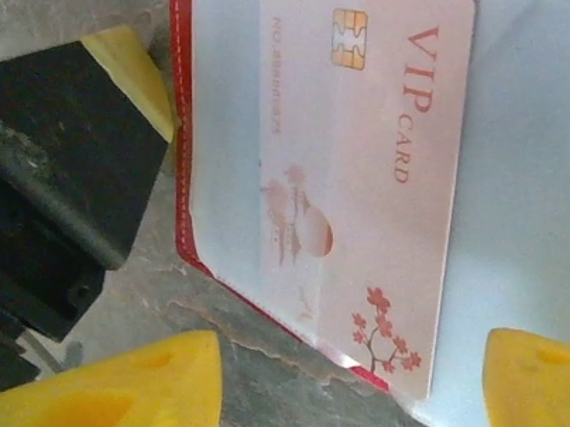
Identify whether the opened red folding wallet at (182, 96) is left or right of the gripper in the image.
The opened red folding wallet at (182, 96)? left.
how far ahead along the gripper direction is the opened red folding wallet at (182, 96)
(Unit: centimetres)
About 8.8 centimeters along the axis.
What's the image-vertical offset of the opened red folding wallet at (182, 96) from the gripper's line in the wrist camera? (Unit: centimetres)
Estimate: 1.3 centimeters up.
